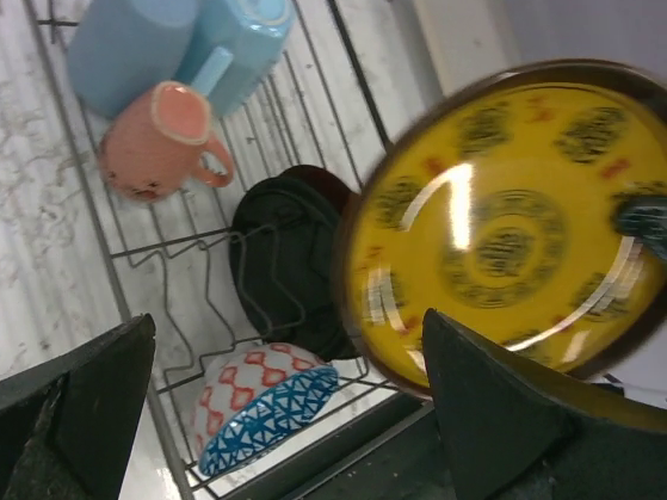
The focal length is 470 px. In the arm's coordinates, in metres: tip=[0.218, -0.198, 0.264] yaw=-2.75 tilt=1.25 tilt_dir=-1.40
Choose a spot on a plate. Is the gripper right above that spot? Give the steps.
Plate: at (480, 222)
Going straight down, the gripper lands at: (110, 374)
Offset right in the picture ≈ 0.081 m
Offset up in the picture ≈ 0.047 m
Picture right, in the arm's axes = (cos(yaw), sin(yaw)) = (cos(-2.75), sin(-2.75)) = (-0.924, -0.382)
Picture up, in the arm's axes = (-sin(yaw), cos(yaw)) = (0.382, -0.924)
Move = offset right × picture right + offset up × picture up = 0.081 × (-0.924, -0.382) + 0.047 × (0.382, -0.924) = (-0.057, -0.074) m
New position = tip + move = (0.218, -0.198) + (-0.057, -0.074) = (0.161, -0.272) m
Length of the move = √((-0.057)² + (-0.074)²) = 0.093 m
Lined up (within 0.02 m)? 0.093 ≥ 0.02, so no
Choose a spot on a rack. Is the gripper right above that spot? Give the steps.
Rack: at (164, 248)
Going straight down, the gripper lands at: (110, 374)
Offset right in the picture ≈ 0.031 m
Offset up in the picture ≈ 0.105 m
Picture right, in the arm's axes = (cos(yaw), sin(yaw)) = (cos(-2.75), sin(-2.75)) = (-0.924, -0.382)
Picture up, in the arm's axes = (-sin(yaw), cos(yaw)) = (0.382, -0.924)
Move = offset right × picture right + offset up × picture up = 0.031 × (-0.924, -0.382) + 0.105 × (0.382, -0.924) = (0.011, -0.109) m
New position = tip + move = (0.218, -0.198) + (0.011, -0.109) = (0.229, -0.307) m
Length of the move = √(0.011² + (-0.109)²) = 0.110 m
Lined up (within 0.02 m)? 0.110 ≥ 0.02, so no
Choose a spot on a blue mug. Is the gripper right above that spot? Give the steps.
Blue mug: at (133, 37)
Going straight down, the gripper lands at: (110, 374)
Offset right in the picture ≈ -0.034 m (measured parallel to the ground, though from here the point appears right of the landing spot)
Offset up in the picture ≈ 0.202 m
Picture right, in the arm's axes = (cos(yaw), sin(yaw)) = (cos(-2.75), sin(-2.75)) = (-0.924, -0.382)
Picture up, in the arm's axes = (-sin(yaw), cos(yaw)) = (0.382, -0.924)
Move = offset right × picture right + offset up × picture up = -0.034 × (-0.924, -0.382) + 0.202 × (0.382, -0.924) = (0.109, -0.174) m
New position = tip + move = (0.218, -0.198) + (0.109, -0.174) = (0.327, -0.372) m
Length of the move = √(0.109² + (-0.174)²) = 0.205 m
Lined up (within 0.02 m)? 0.205 ≥ 0.02, so no
